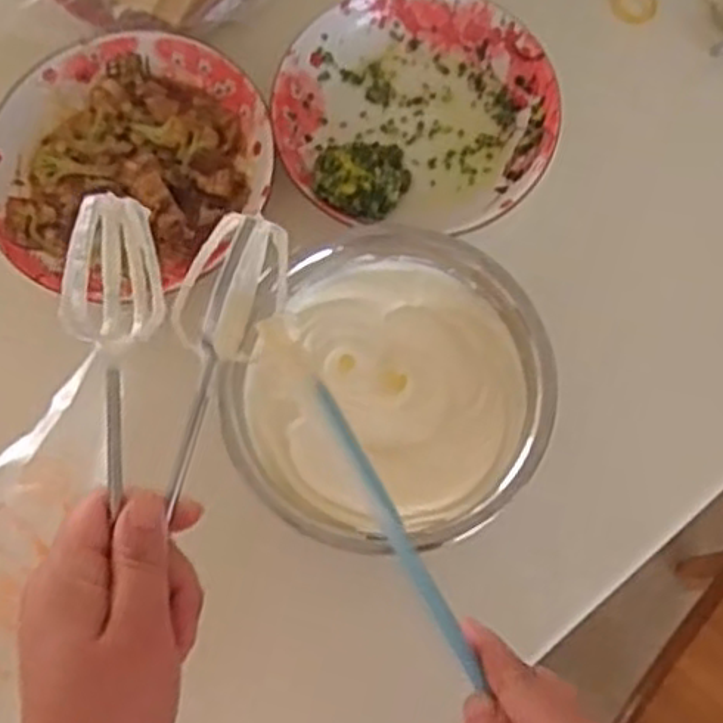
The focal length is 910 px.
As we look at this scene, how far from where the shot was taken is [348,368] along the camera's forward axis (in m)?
0.56

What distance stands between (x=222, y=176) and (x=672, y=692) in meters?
0.60

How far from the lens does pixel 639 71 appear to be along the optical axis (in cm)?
67.3

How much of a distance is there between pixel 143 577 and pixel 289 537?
247 mm

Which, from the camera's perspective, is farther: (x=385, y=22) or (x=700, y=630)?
(x=700, y=630)

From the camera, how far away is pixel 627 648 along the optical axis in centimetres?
120.4

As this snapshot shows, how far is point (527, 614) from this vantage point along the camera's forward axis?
55.2cm

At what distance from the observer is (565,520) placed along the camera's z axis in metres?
0.58

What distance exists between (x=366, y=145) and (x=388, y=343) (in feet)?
0.52

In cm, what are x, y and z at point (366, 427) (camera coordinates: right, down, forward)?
(0.3, 3.9, 54.5)

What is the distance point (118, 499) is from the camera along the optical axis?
1.177 feet

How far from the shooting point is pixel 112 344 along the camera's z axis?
36.3 centimetres

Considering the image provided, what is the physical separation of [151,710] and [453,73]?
490 millimetres

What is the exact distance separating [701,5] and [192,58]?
380 millimetres

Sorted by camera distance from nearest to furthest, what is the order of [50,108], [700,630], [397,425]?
[397,425]
[50,108]
[700,630]

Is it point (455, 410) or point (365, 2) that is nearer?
point (455, 410)

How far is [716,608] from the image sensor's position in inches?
32.85

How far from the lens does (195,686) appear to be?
569 mm

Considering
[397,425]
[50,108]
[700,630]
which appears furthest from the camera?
[700,630]

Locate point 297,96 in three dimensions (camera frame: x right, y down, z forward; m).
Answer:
(-0.045, -0.189, 0.648)

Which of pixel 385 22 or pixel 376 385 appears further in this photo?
pixel 385 22

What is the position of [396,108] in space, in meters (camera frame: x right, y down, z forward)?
(0.025, -0.182, 0.653)
